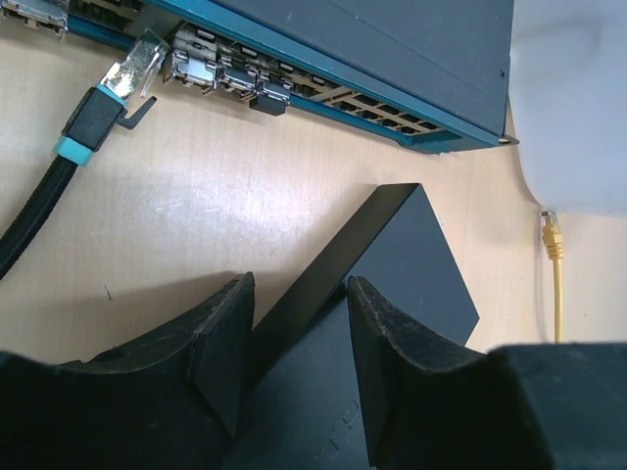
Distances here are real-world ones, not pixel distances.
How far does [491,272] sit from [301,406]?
197 millimetres

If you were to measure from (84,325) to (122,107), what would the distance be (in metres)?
0.066

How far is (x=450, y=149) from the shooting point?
0.666ft

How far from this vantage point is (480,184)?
262mm

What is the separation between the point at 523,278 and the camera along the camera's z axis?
0.318 m

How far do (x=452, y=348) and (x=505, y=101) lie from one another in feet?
0.518

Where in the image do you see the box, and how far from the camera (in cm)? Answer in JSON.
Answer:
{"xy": [411, 264], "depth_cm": 17.9}

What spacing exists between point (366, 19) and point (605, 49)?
0.565ft

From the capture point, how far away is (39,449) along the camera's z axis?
4.1 cm

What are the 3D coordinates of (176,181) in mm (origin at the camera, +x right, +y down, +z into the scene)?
(-48, -20, 132)

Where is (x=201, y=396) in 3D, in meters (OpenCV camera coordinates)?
(-0.025, 0.034, 0.084)

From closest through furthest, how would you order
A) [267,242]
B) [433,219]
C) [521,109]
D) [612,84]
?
1. [267,242]
2. [433,219]
3. [612,84]
4. [521,109]

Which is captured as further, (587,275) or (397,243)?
(587,275)

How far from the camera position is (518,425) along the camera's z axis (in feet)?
0.110

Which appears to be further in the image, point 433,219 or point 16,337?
point 433,219

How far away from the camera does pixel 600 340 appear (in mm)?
469

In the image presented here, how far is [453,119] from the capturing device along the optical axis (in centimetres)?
16.3

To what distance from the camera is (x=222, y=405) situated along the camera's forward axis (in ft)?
0.334
